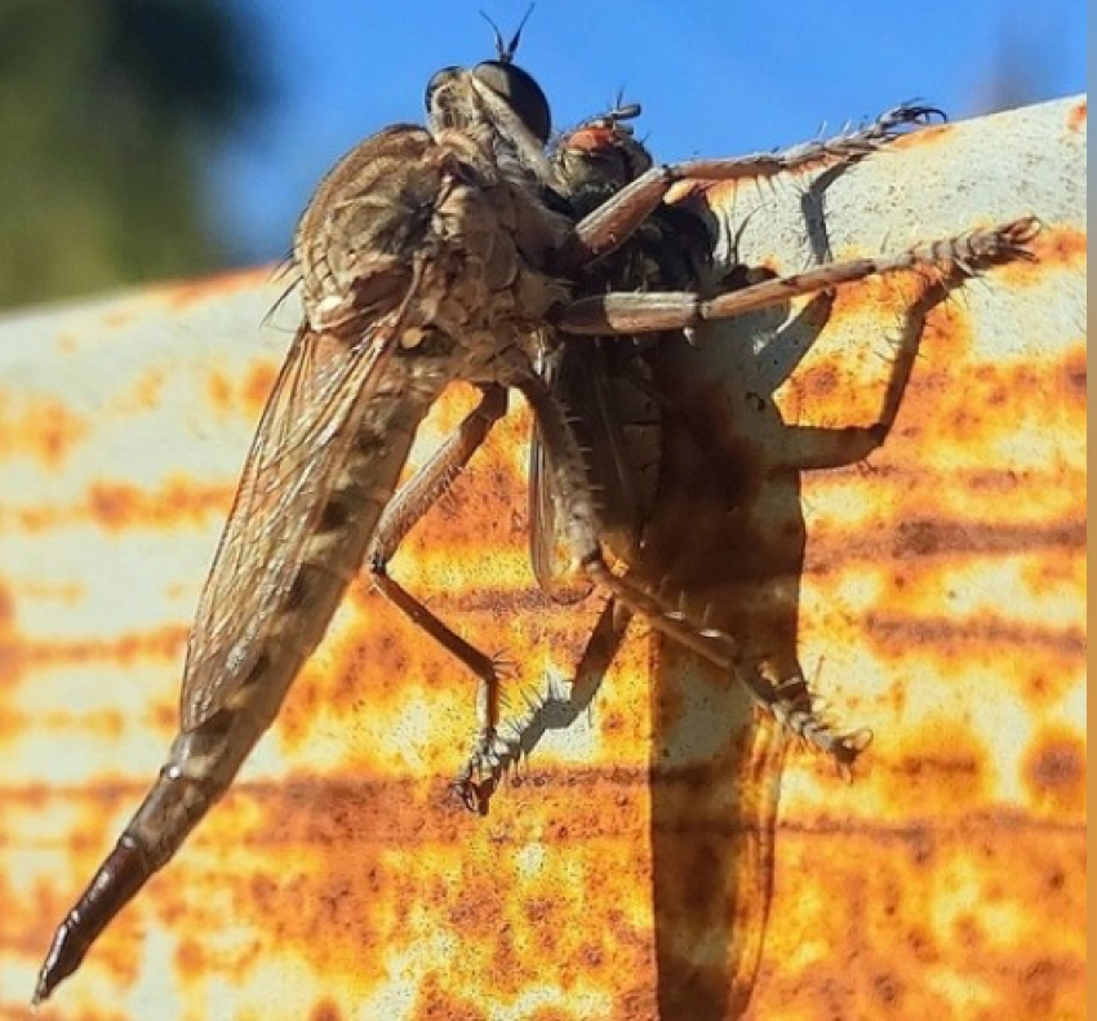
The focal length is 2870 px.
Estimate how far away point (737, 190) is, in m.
0.072
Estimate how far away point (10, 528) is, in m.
0.088
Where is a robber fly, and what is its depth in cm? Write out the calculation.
Location: (367, 389)
Edges: (41, 993), (676, 164)
Size in the image = sqrt((676 - 41)^2 + (993 - 164)^2) = 1044 px
Actual size ≈ 2.8 cm
Depth = focal length * actual size / size in the image = 2870 * 2.8 / 1044 = 7.7 cm
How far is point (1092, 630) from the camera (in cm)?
6.1
